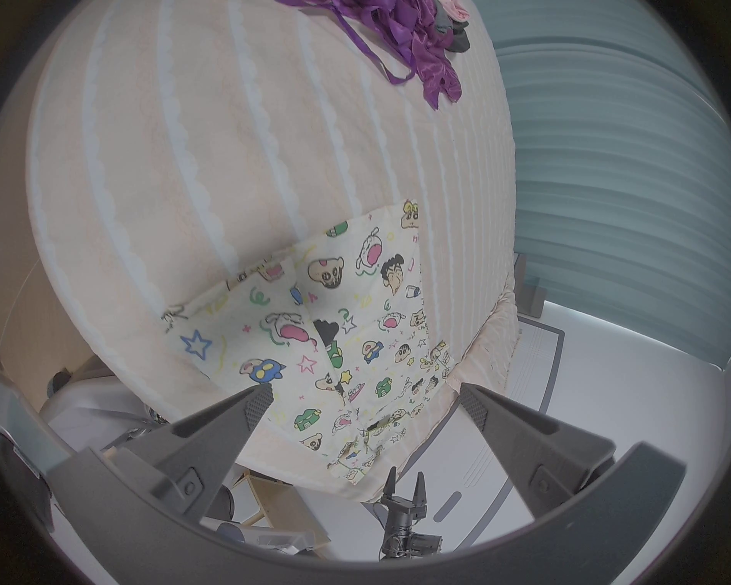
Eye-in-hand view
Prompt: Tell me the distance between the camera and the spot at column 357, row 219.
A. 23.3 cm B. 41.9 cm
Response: A

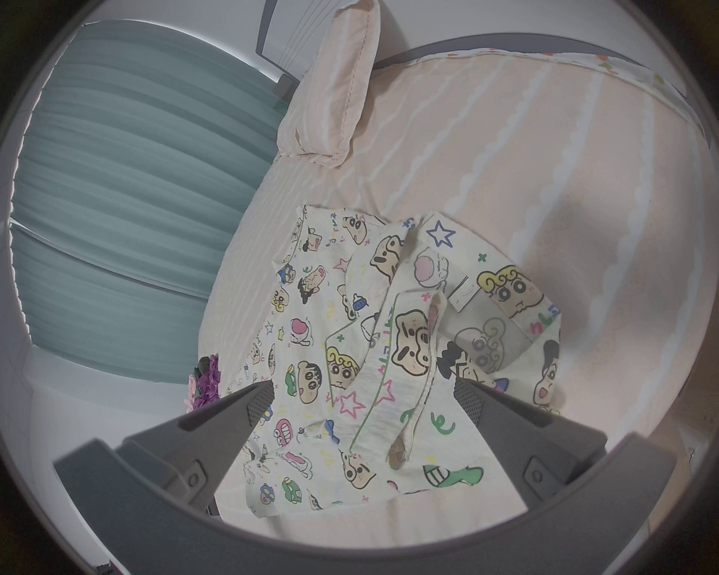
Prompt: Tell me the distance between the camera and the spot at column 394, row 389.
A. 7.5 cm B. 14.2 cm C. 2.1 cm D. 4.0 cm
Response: B

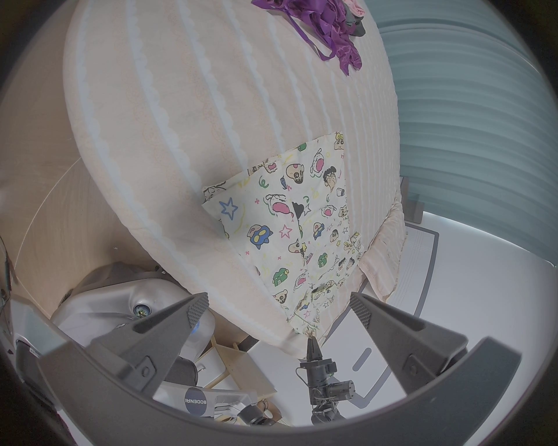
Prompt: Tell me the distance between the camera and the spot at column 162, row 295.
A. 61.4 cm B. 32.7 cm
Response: B

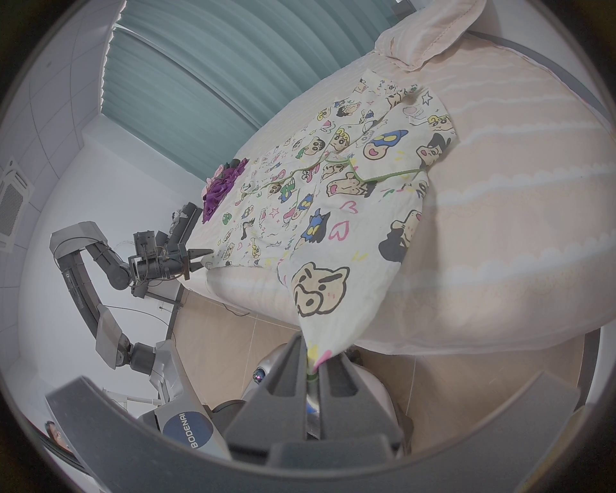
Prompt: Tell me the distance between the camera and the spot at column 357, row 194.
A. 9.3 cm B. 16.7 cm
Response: B

